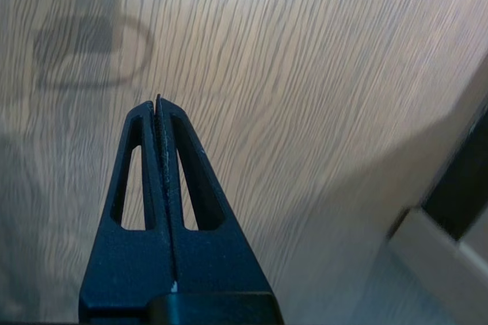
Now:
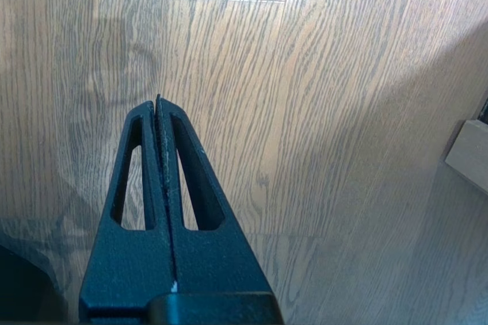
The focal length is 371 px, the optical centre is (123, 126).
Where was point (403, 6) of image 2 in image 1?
[360, 103]
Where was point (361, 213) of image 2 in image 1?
[306, 285]
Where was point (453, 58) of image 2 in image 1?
[404, 152]
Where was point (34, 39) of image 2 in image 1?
out of view
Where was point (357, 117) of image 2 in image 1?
[307, 204]
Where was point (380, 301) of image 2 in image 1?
out of view
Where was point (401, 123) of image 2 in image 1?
[350, 209]
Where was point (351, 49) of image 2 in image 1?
[306, 142]
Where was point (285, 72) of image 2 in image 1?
[237, 164]
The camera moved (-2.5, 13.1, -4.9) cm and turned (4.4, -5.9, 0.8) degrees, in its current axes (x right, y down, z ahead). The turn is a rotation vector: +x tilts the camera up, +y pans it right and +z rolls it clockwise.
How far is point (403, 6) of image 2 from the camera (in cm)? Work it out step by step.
Match in image 1: (360, 103)
Lens distortion: too large to triangulate
Depth by eye ≈ 39.2 cm
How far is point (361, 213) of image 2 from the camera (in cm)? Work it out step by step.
Match in image 1: (306, 285)
Lens distortion: too large to triangulate
Depth by eye ≈ 50.0 cm
